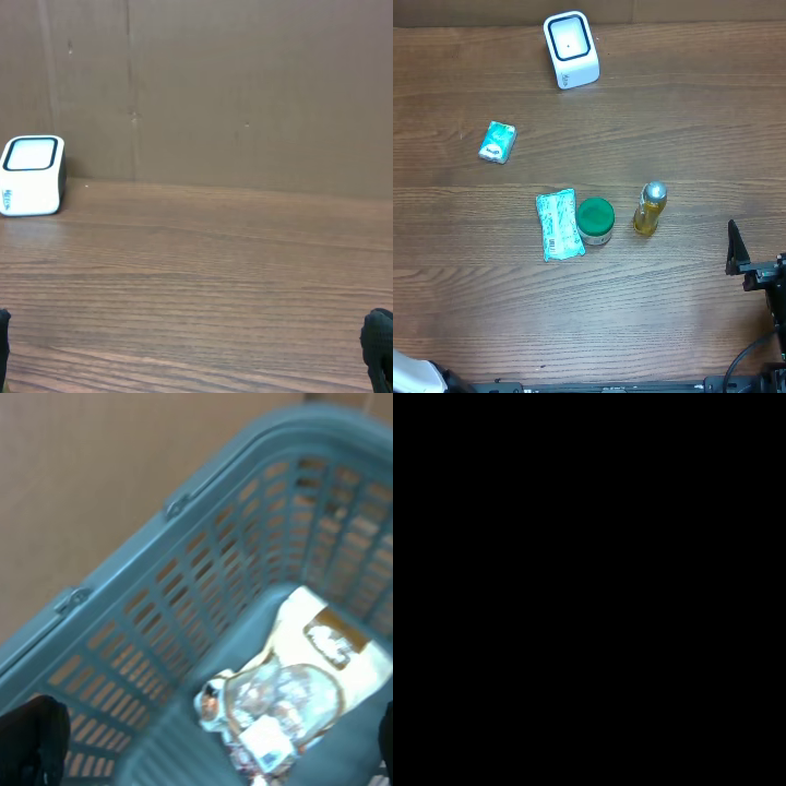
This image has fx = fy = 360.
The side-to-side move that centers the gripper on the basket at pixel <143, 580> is 6.0cm left.
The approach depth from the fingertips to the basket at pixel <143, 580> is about 18.3cm.
